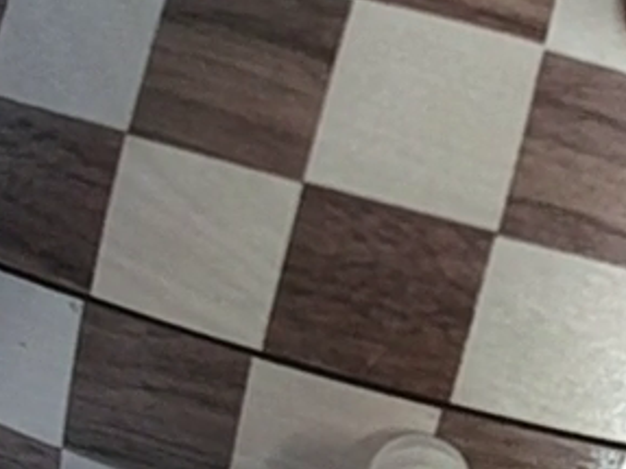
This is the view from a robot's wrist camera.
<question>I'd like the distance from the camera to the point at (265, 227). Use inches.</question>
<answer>It's 4.5 inches away.</answer>
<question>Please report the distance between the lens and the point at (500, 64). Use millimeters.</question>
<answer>Depth: 107 millimeters.</answer>
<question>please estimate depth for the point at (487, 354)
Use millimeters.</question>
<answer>It's about 110 millimeters away.</answer>
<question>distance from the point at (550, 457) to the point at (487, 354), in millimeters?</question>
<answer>I'd say 20 millimeters.</answer>
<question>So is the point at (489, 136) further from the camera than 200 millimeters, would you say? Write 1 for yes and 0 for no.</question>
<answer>0</answer>
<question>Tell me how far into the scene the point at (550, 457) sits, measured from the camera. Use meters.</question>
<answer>Roughly 0.109 meters from the viewpoint.</answer>
